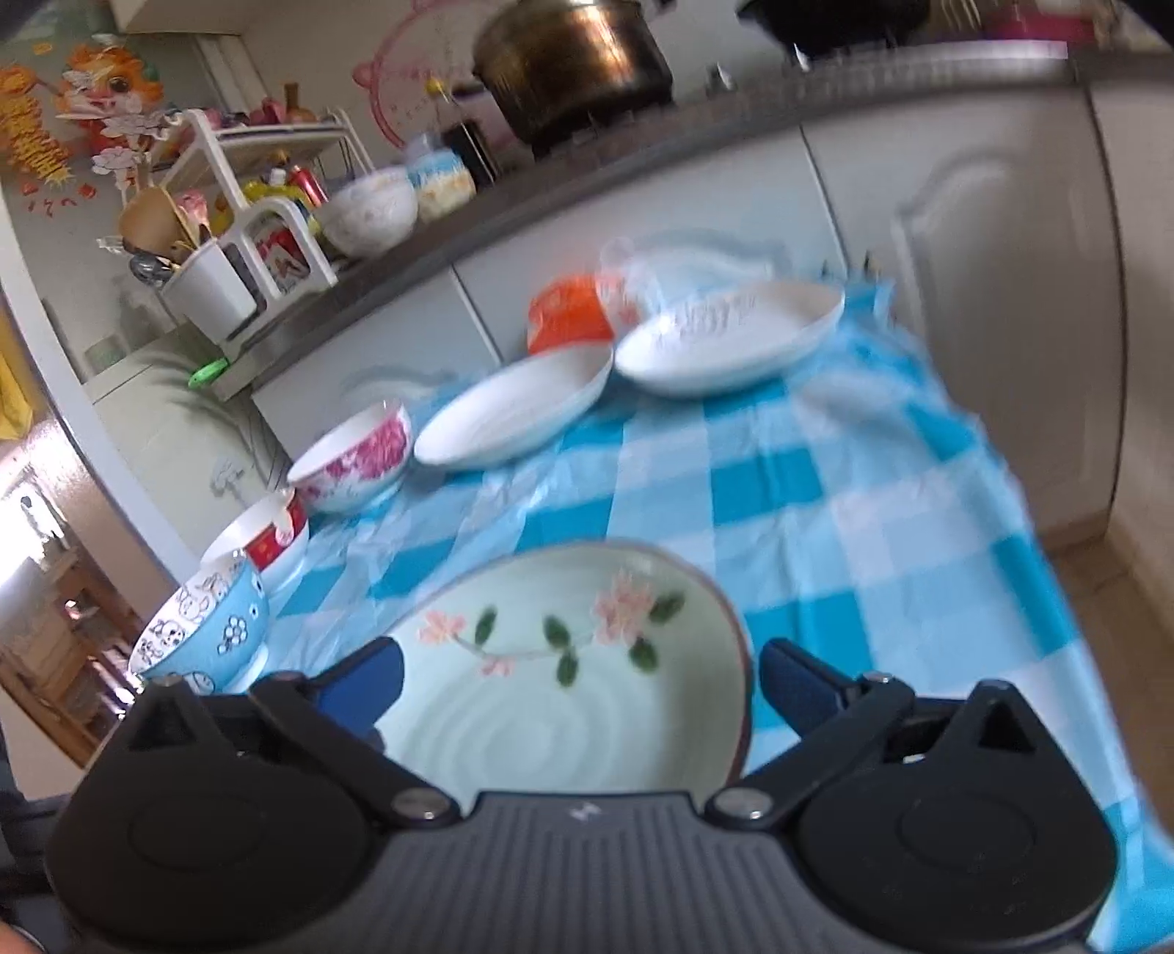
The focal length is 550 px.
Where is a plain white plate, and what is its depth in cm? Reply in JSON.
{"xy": [507, 415], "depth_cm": 48.7}
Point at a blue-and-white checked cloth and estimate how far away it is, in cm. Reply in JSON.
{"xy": [853, 511], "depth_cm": 21.6}
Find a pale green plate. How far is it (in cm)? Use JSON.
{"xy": [577, 667], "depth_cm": 18.8}
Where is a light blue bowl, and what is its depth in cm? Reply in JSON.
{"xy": [205, 634], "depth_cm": 25.9}
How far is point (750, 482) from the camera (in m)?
0.265
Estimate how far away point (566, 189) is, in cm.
48.4
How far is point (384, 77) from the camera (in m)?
0.830
